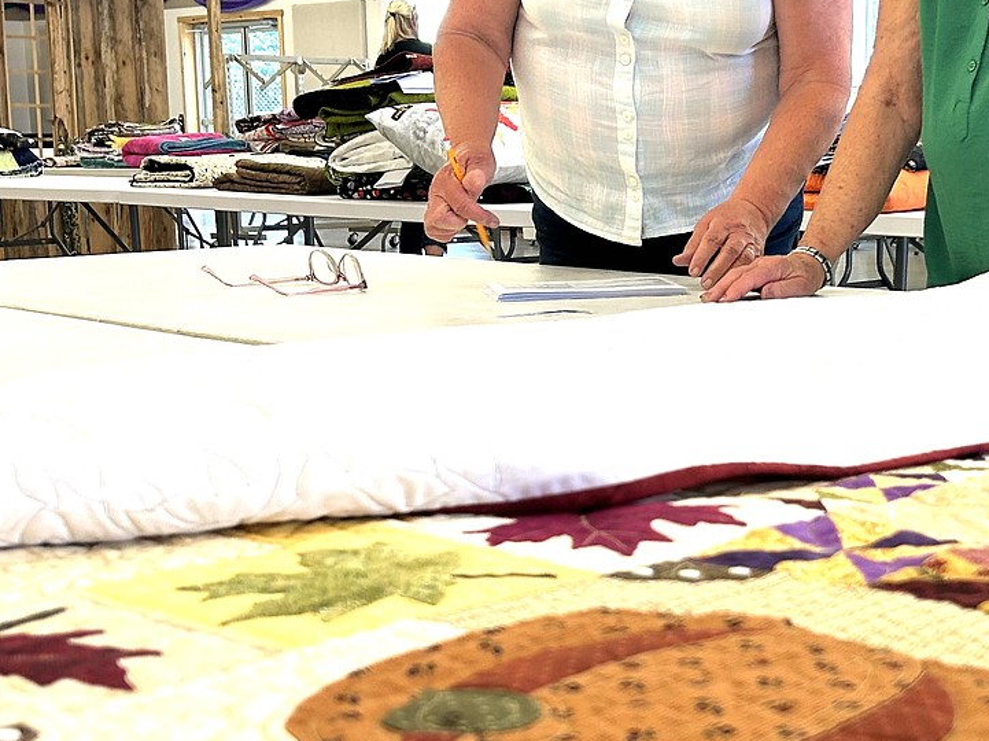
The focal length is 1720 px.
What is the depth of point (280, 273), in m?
1.93
